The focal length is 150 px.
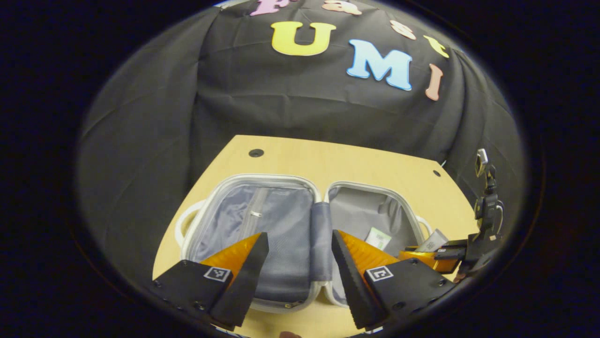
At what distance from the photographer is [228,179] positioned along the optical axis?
0.33m

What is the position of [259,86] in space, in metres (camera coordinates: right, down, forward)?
(-0.227, -0.537, 0.686)

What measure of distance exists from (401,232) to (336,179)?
27.7 cm

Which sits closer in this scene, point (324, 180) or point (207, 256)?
point (207, 256)

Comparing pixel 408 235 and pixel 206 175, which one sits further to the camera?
pixel 206 175

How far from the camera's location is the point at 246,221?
269 millimetres

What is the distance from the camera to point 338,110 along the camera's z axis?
2.403 feet

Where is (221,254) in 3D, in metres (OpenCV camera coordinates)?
(-0.062, 0.075, 0.087)

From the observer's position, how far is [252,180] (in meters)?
0.34

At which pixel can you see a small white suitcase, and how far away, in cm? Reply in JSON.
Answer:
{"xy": [262, 177], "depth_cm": 34.0}

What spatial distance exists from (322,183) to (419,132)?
33.17 inches

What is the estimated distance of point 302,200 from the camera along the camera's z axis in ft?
1.05

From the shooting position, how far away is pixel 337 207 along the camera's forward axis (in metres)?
0.36

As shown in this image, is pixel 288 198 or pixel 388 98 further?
pixel 388 98

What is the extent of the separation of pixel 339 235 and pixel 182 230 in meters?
0.34

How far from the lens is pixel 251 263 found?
83 mm

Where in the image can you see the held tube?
[433,241]

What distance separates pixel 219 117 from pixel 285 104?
0.44 meters

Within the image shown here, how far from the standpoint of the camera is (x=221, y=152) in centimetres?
54.1
